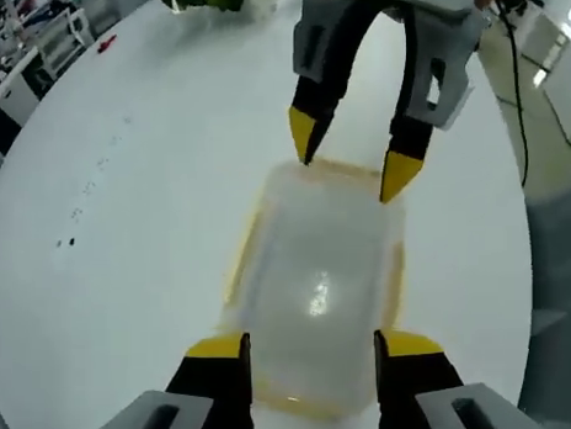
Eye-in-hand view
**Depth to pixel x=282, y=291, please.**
~23.5 cm

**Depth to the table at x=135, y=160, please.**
~31.7 cm

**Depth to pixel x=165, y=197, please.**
~28.8 cm

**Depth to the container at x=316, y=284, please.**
~23.5 cm

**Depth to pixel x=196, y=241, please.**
~26.2 cm

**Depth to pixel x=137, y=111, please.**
~36.4 cm

